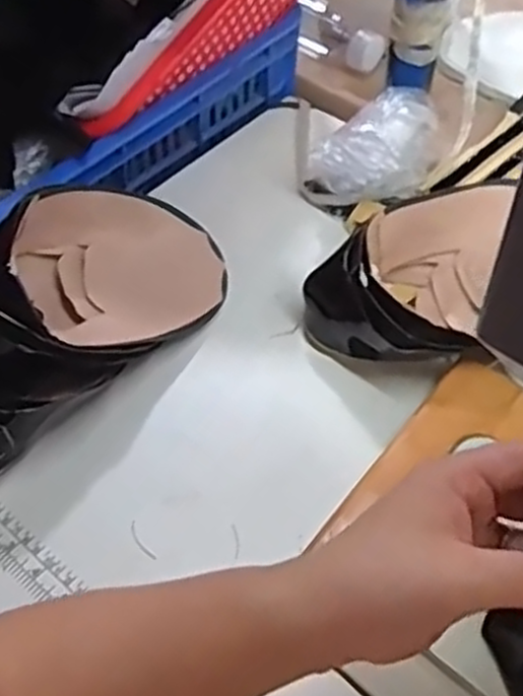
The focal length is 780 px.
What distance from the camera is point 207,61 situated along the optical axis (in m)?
0.691

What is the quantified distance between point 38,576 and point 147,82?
1.318 ft

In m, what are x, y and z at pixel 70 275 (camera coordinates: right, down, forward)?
(-0.148, -0.056, 0.596)

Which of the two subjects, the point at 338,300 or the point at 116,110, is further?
the point at 116,110

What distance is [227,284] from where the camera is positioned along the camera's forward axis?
618 mm

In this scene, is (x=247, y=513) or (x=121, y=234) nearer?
(x=247, y=513)

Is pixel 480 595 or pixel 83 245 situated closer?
pixel 480 595

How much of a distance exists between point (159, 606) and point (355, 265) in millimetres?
295

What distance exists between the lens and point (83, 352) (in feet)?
1.701

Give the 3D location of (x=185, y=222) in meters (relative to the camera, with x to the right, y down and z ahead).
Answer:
(-0.061, -0.099, 0.615)

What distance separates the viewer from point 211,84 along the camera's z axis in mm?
695

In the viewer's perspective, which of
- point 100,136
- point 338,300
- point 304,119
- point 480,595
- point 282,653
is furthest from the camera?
point 304,119

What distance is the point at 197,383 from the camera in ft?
1.869

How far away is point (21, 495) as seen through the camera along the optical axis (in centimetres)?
50.9

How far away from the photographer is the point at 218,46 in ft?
2.261

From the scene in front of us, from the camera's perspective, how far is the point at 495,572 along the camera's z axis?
0.973 ft

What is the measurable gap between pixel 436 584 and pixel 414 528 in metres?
0.023

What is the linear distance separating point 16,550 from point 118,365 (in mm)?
138

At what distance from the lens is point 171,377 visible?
573 millimetres

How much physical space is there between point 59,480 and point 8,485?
33 millimetres

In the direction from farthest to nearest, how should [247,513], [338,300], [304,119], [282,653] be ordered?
[304,119]
[338,300]
[247,513]
[282,653]

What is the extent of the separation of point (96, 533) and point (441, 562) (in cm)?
26.3

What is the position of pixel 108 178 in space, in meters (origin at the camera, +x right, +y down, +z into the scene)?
(-0.133, -0.147, 0.667)
